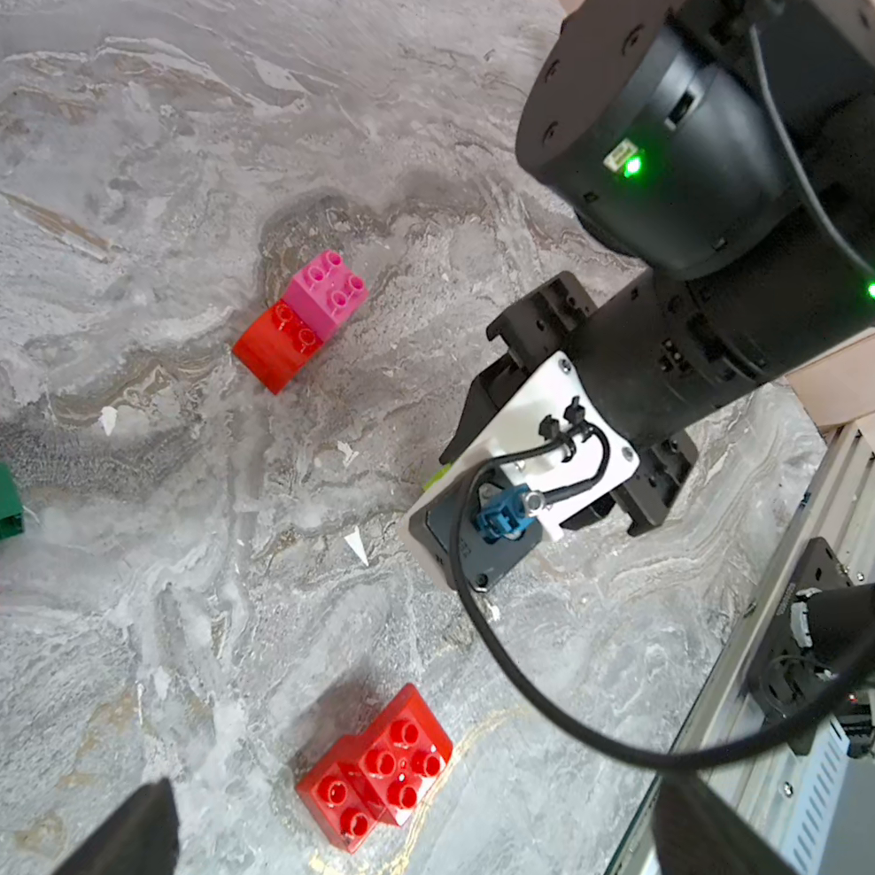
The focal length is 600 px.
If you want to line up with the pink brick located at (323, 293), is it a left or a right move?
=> left
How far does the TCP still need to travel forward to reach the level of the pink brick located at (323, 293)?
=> roughly 0.247 m
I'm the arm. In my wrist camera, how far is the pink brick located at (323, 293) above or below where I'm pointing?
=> up by 0.023 m
